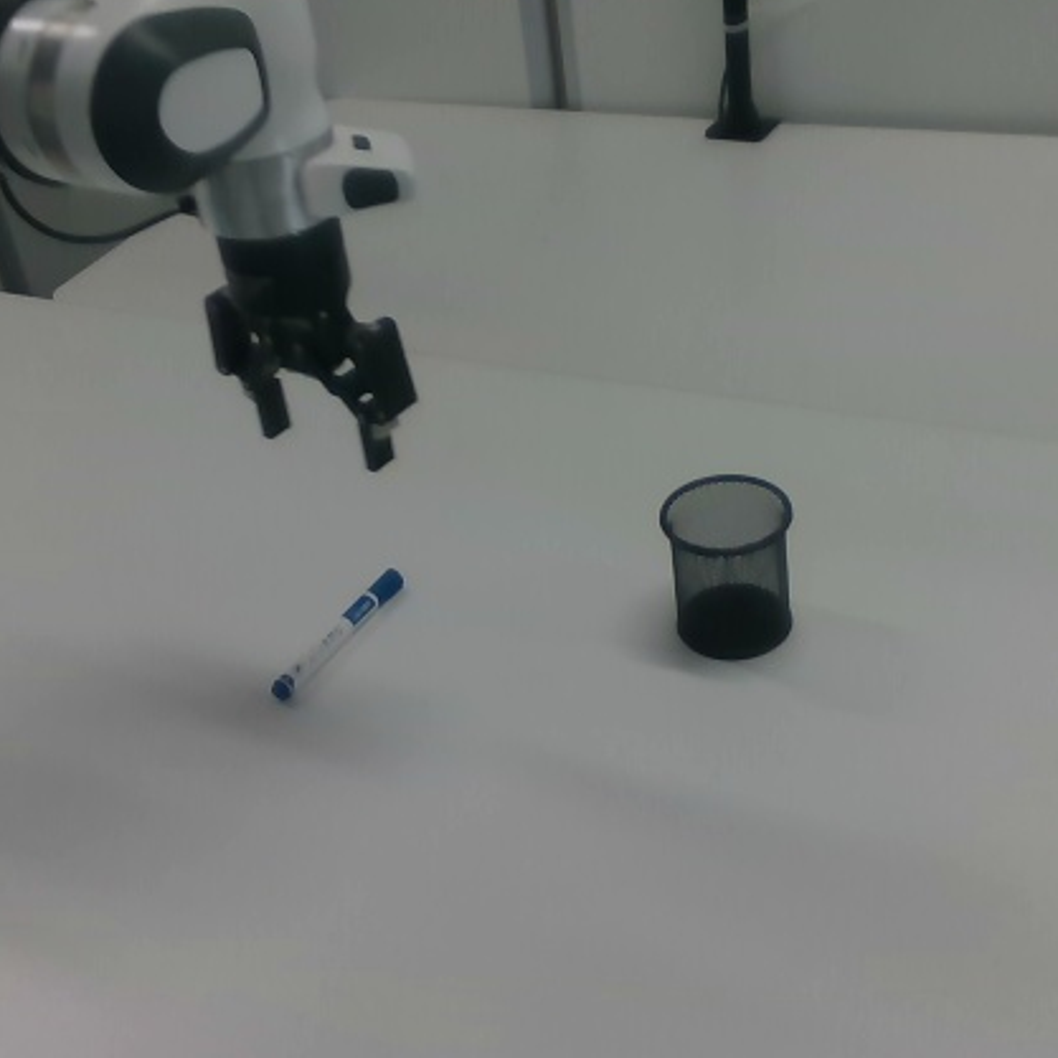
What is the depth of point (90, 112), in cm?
75.2
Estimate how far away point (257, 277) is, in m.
0.900
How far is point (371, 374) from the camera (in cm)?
91.9
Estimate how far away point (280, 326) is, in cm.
95.1
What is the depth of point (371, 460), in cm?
96.6
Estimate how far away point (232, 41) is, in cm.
78.7
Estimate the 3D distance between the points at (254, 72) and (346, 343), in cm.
19.7
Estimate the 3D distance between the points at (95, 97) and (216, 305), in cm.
24.3
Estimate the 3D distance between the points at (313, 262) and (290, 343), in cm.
6.2
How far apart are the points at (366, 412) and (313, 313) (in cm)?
6.9
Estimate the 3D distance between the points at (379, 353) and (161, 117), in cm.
21.1
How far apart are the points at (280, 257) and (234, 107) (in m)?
0.117
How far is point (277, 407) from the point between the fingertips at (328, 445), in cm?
4.7
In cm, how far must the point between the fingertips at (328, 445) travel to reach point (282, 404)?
4.7
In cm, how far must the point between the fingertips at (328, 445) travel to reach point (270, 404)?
4.9
